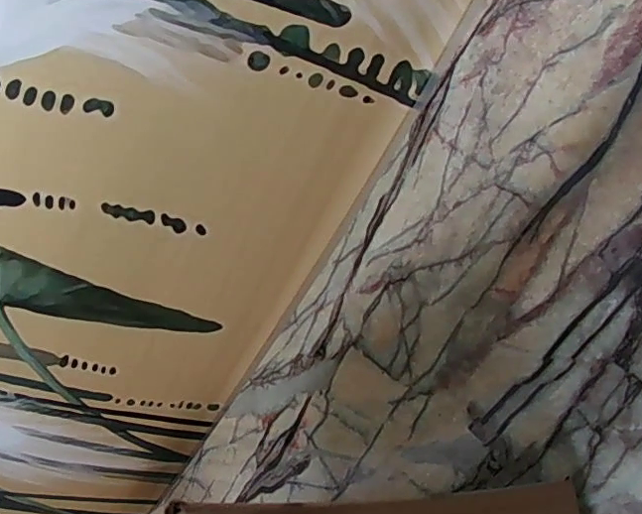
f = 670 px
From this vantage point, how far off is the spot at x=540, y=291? approximately 29.7 centimeters
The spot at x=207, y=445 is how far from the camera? approximately 64.5 centimeters
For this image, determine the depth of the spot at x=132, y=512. approximately 81.9 centimeters
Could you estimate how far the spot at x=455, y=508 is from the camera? approximately 20.0 centimeters
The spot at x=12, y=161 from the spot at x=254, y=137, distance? approximately 17.0 centimeters
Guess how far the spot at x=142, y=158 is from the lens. approximately 44.7 centimeters
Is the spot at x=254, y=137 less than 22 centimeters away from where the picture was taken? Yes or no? no
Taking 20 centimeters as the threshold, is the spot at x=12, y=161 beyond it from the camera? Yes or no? yes
